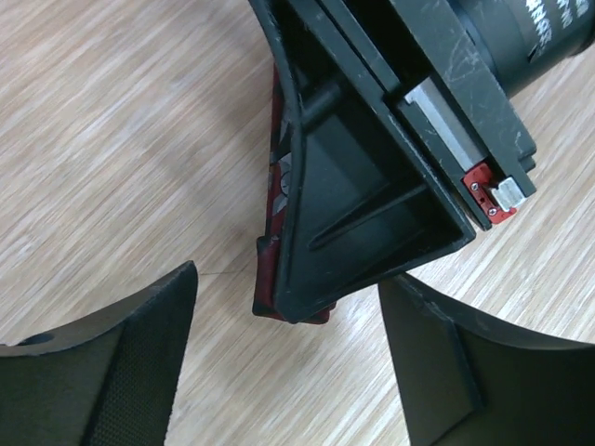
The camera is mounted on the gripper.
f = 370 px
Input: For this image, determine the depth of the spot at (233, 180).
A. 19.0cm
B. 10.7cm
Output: A
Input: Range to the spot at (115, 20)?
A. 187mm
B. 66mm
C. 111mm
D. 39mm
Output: A
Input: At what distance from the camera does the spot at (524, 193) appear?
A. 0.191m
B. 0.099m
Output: B
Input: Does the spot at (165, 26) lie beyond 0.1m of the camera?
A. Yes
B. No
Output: A
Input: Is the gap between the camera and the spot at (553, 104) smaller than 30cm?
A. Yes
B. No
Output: A
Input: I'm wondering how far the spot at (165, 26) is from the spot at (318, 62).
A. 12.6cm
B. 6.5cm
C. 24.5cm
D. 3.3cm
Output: A
